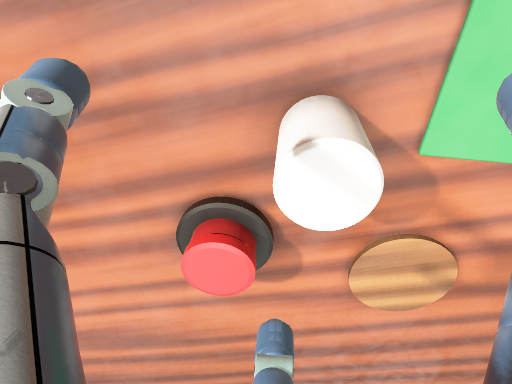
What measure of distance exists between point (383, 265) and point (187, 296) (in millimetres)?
232

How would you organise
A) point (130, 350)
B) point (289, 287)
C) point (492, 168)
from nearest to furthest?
point (492, 168) < point (289, 287) < point (130, 350)

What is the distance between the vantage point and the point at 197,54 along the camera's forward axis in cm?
27.8

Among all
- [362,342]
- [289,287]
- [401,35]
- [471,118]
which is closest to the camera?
[401,35]

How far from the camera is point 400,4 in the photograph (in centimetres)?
24.8

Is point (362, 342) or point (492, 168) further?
point (362, 342)

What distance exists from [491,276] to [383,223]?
14.0 centimetres

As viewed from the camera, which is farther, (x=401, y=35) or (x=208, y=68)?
(x=208, y=68)

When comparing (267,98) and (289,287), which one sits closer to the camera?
(267,98)

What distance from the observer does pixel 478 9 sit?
24.0cm

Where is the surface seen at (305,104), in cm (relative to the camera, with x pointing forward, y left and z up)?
(27.7, -3.8, 6.8)

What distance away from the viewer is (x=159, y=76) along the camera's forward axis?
0.952 ft

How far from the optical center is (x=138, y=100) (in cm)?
30.3

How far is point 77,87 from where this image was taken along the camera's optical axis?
107 mm

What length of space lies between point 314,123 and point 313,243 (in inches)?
6.70

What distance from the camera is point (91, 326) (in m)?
0.490

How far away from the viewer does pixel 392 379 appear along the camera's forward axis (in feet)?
1.650

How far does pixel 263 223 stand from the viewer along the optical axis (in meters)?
0.347

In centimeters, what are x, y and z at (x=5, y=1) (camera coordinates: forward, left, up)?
(26.8, 18.7, 14.2)

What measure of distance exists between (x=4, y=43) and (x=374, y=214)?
351 millimetres

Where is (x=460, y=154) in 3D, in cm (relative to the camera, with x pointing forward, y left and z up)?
(29.9, -17.1, 3.1)

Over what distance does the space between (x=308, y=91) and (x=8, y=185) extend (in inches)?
9.83

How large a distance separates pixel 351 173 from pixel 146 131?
0.188 metres
